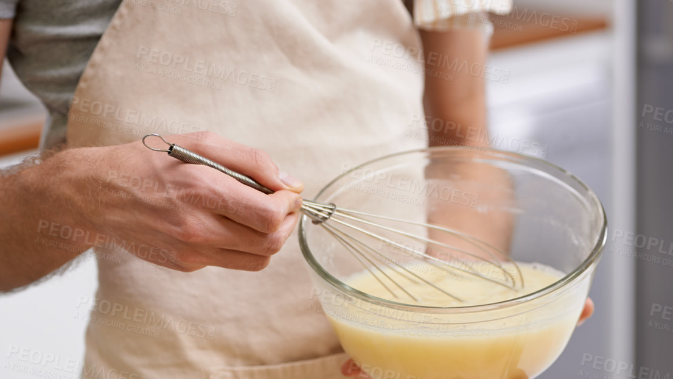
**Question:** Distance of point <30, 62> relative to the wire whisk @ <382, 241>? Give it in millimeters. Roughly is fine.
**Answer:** 268 millimeters

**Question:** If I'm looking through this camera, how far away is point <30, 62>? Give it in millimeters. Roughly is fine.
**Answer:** 1015 millimeters

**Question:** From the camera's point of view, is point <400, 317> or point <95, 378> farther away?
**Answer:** Point <95, 378>

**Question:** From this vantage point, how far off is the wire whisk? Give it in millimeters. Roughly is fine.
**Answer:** 1030 millimeters

